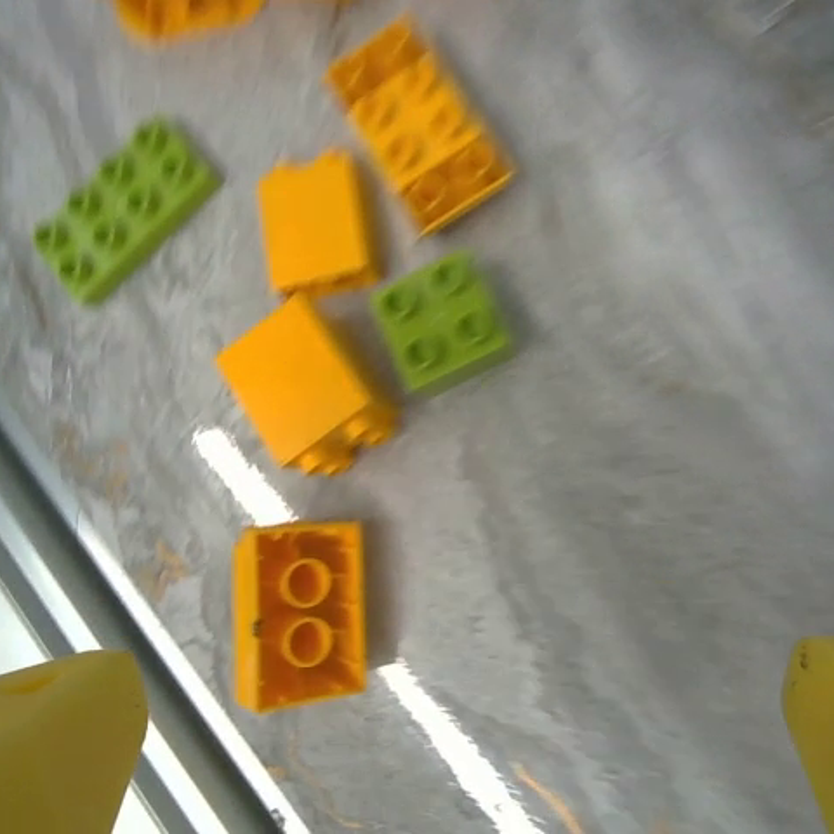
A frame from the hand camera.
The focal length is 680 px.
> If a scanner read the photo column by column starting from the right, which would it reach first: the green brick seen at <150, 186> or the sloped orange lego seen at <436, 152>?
the sloped orange lego
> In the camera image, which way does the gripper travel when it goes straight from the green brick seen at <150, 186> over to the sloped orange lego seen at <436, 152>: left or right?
right
